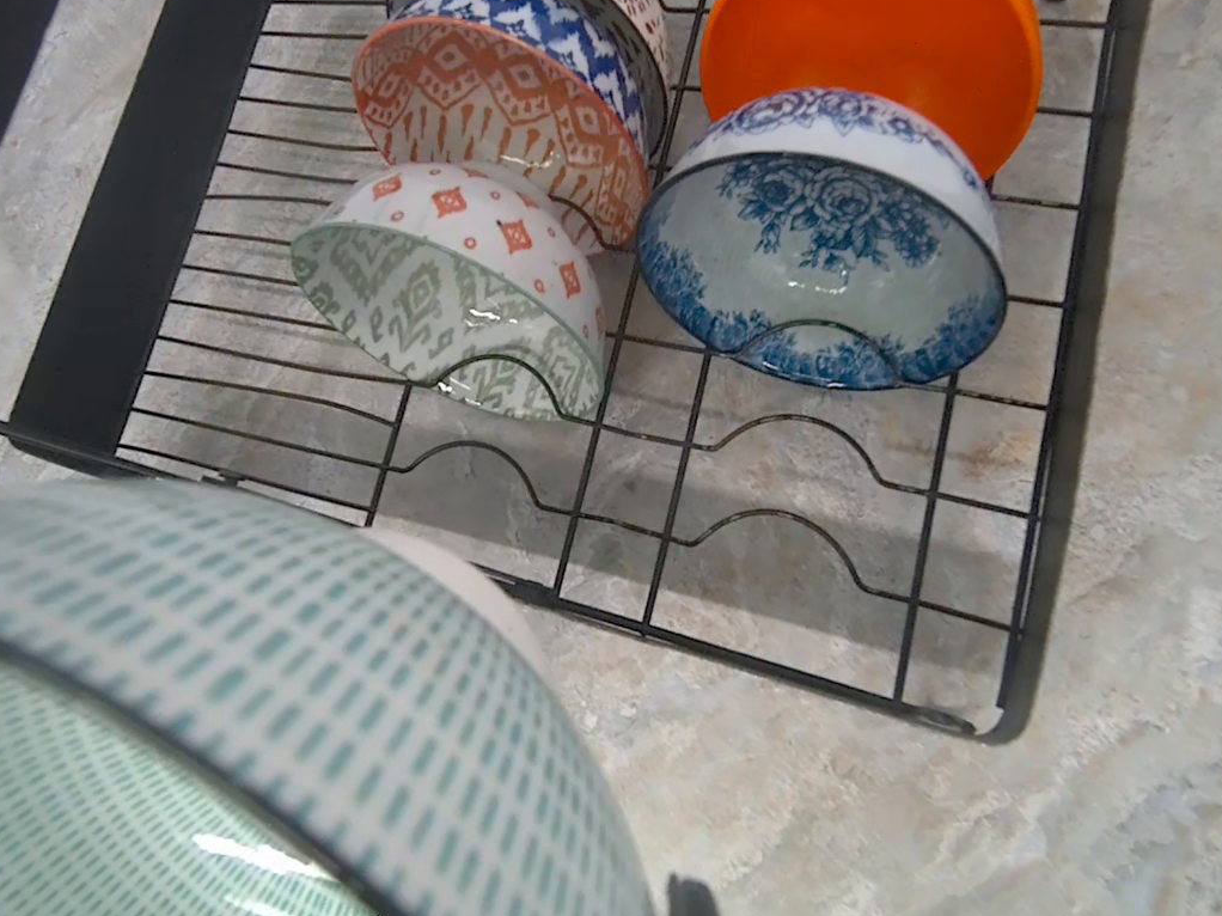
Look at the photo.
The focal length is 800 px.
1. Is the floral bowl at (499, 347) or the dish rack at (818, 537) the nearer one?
dish rack
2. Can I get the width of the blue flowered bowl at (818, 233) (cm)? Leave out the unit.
11.5
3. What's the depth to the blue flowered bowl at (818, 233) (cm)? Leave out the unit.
31.0
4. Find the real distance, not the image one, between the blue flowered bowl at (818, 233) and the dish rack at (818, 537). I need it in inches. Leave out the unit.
4.3
